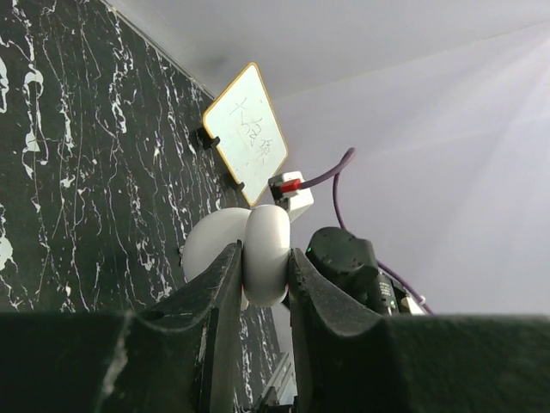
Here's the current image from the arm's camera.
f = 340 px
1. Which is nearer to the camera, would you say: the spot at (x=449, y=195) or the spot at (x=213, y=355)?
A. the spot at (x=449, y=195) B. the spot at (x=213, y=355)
B.
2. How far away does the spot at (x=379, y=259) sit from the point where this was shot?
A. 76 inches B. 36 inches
B.
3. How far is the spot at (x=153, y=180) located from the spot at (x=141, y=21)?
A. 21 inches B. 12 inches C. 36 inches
B.
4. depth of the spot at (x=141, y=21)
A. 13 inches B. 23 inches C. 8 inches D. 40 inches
B.
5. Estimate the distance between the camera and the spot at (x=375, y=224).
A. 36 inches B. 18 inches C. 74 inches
A.
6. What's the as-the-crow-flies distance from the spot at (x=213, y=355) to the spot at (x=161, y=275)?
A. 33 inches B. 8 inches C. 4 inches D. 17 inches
D.
